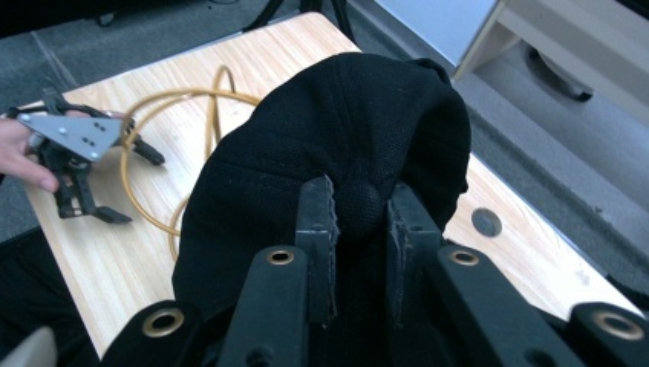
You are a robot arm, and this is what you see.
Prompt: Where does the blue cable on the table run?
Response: The cable is actually yellow-orange, and it loops across the left part of the tabletop beside the black fabric item.

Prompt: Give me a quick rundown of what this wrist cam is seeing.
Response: Two dark gripper jaws are positioned over a black fabric cap on a light wood-grain table. To the left, a hand holds another gripper-like device near a looped yellow-orange cable. The floor around the table is grey, with pale furniture at the upper right.

Prompt: Which of the point at 339,211 and the point at 510,63 is the camera farther from?
Response: the point at 510,63

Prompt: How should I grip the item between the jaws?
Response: Pinch a fold of the fabric gently.

